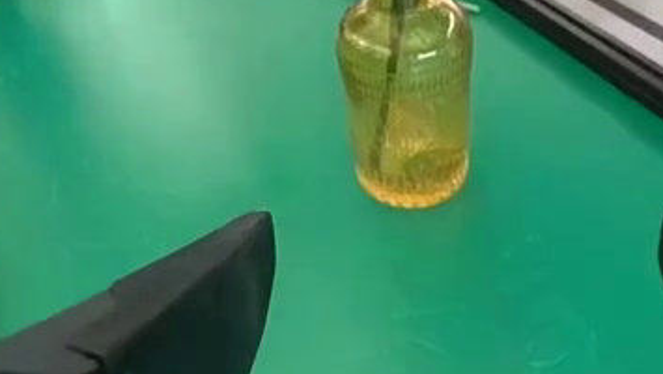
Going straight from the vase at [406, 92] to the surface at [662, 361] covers 16 cm.
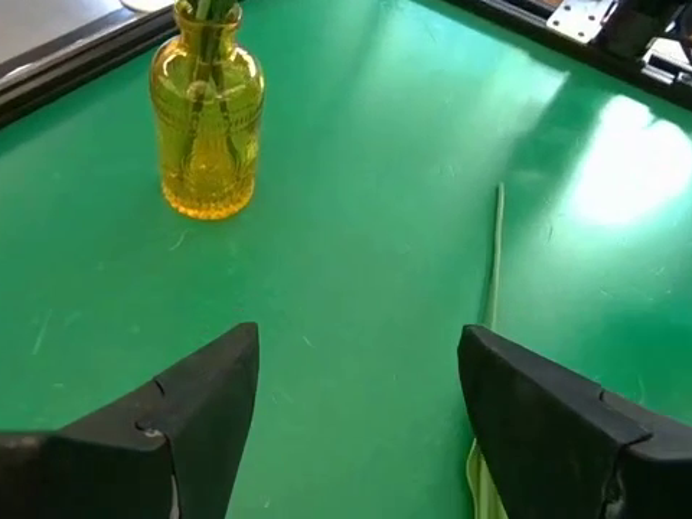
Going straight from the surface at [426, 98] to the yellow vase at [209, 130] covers 27 cm.
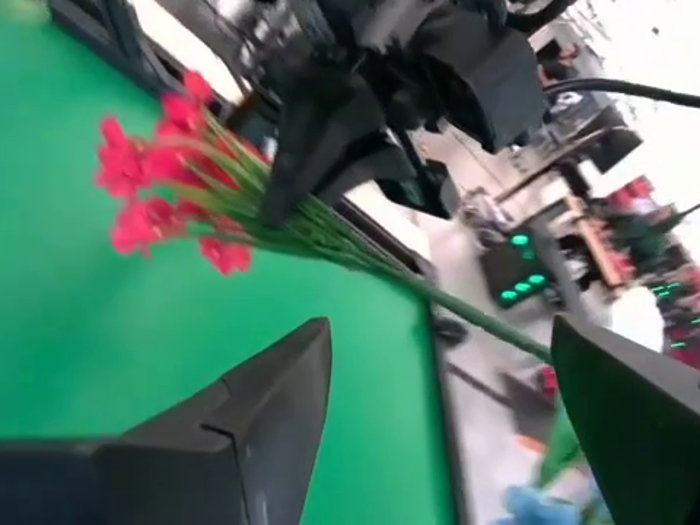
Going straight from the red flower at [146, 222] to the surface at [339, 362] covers 31 cm.
